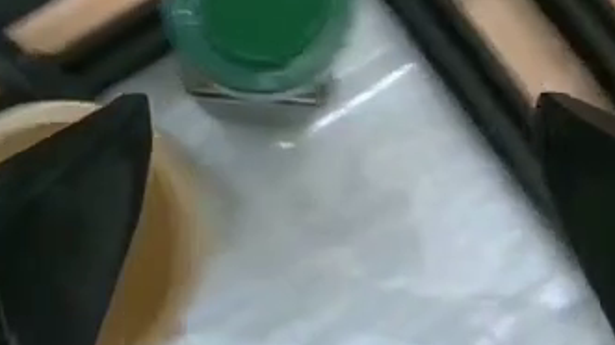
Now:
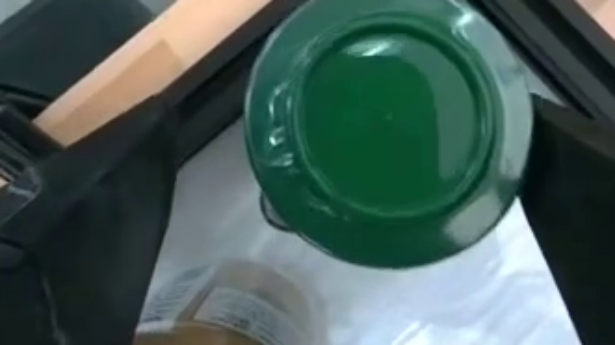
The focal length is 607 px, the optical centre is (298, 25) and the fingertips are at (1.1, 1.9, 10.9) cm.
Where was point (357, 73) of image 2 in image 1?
out of view
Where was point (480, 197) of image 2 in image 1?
[312, 50]
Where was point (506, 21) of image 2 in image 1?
[396, 0]
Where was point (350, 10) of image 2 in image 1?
out of view
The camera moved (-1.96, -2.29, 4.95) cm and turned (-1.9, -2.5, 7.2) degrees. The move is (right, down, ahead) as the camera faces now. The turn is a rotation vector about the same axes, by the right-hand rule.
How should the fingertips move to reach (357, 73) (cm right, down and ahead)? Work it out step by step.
Match in image 1: out of view, so can't triangulate
Estimated depth: about 9.9 cm
Right of the camera = (x - centre x) * depth / focal length = (357 - 298) * 9.9 / 607 = 1.0 cm
Down from the camera = (y - centre y) * depth / focal length = (73 - 25) * 9.9 / 607 = 0.8 cm
Offset = (right, down, depth) - fingertips = (1.0, 0.8, 9.9) - (1.1, 1.9, 10.9) = (-0.1, -1.1, -1.0) cm
Between the fingers? maybe
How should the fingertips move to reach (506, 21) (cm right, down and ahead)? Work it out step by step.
Match in image 1: (396, 0)
Lens distortion: small
With the camera's turn undone = (396, 0) rotated by (1.9, 2.5, -7.2) degrees = (418, -34)
Parallax in x = 418 - 506 = -88 px
Pixels from centre = 418 - 298 = 120 px
Depth = (focal length * move right - pixels from centre * move ahead) / parallax = (607 * (-1.96) - 120 * 4.95) / (-88) = (-1189.72 - 594) / (-88) = -1783.72 / (-88) = 20.3 cm
Right of the camera = (x - centre x) * depth / focal length = (506 - 298) * 20.3 / 607 = 7.0 cm
Down from the camera = (y - centre y) * depth / focal length = (21 - 25) * 20.3 / 607 = -0.1 cm
Offset = (right, down, depth) - fingertips = (7.0, -0.1, 20.3) - (1.1, 1.9, 10.9) = (5.9, -2.0, 9.4) cm
Between the fingers? no
